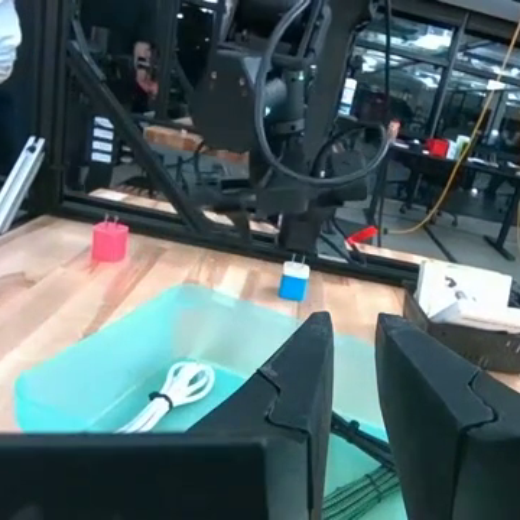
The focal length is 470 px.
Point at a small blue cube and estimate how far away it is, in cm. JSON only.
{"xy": [296, 272], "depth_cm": 58.2}
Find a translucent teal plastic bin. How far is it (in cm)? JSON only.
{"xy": [81, 392], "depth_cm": 30.4}
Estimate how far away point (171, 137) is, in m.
1.62
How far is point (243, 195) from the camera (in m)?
0.48
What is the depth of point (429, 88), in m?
4.32
